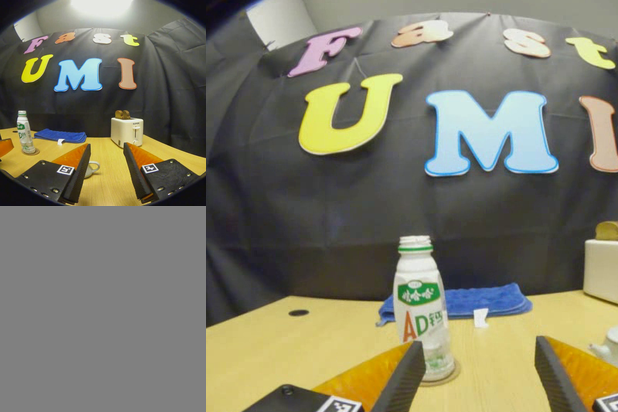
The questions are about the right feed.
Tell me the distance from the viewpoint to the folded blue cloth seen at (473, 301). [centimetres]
51.2cm
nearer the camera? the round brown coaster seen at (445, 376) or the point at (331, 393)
the point at (331, 393)
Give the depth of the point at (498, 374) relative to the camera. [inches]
9.1in
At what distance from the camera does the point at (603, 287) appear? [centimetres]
42.7cm
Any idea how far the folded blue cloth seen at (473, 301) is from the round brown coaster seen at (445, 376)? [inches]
11.3in
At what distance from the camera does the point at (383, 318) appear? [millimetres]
483mm
